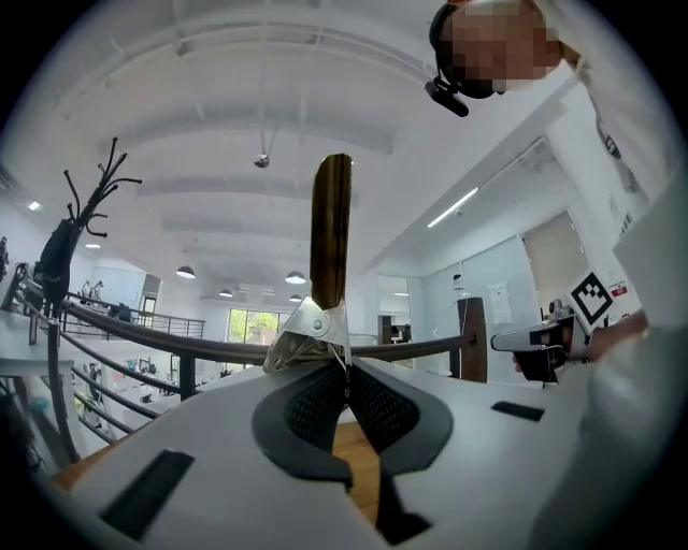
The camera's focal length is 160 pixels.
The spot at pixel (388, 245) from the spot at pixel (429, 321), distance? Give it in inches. 106.7 in.
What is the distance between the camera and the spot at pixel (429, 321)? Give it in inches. 148.1 in.
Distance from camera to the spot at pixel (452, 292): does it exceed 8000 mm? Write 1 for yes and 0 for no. 0
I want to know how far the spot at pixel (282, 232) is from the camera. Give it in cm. 427.8 cm.
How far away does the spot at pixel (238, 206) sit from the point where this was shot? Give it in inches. 127.7 in.
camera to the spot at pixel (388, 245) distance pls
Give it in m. 2.144 m.
